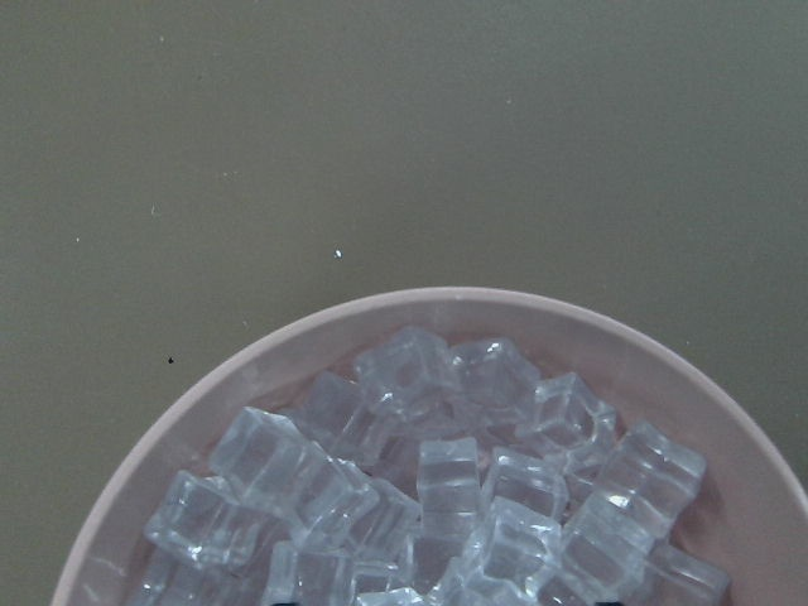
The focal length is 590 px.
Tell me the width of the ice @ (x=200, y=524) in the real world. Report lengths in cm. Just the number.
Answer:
3.1
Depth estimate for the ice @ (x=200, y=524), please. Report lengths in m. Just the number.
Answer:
0.169
